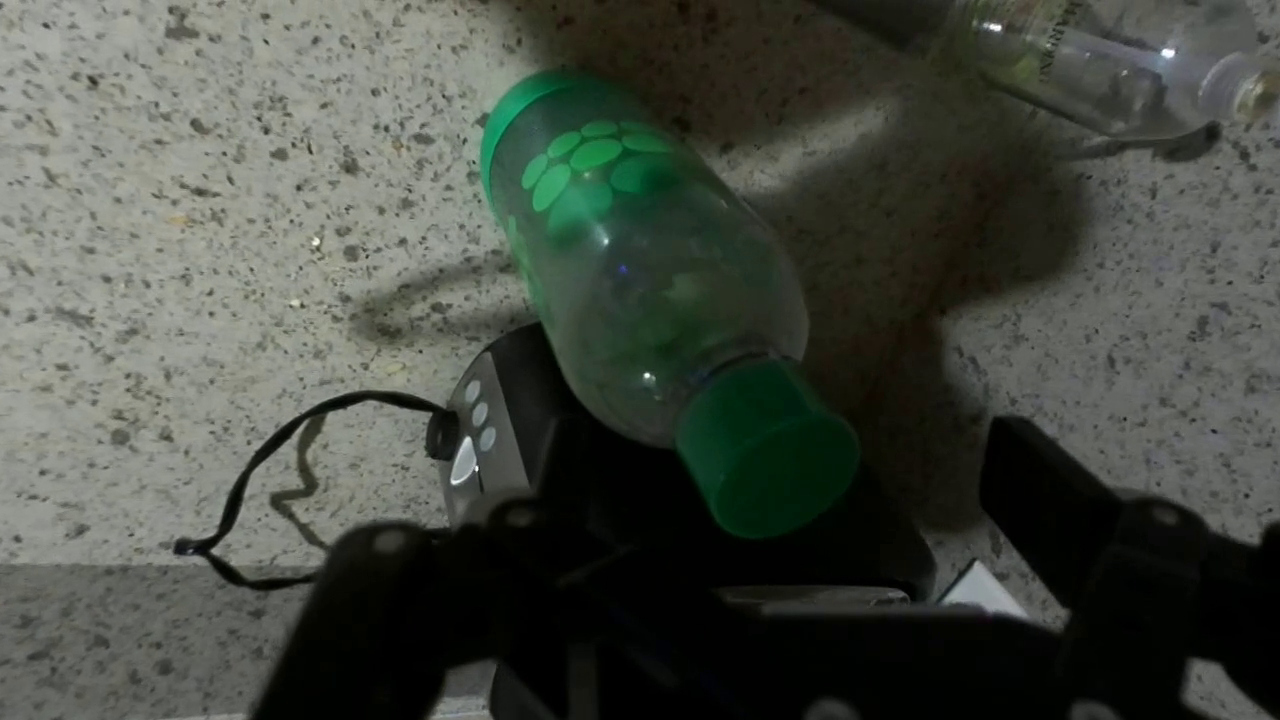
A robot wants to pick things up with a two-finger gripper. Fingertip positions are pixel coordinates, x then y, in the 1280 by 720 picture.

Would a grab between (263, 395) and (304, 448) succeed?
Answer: Yes

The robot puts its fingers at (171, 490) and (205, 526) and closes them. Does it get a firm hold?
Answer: Yes

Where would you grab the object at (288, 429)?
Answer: [[259, 414], [287, 455]]

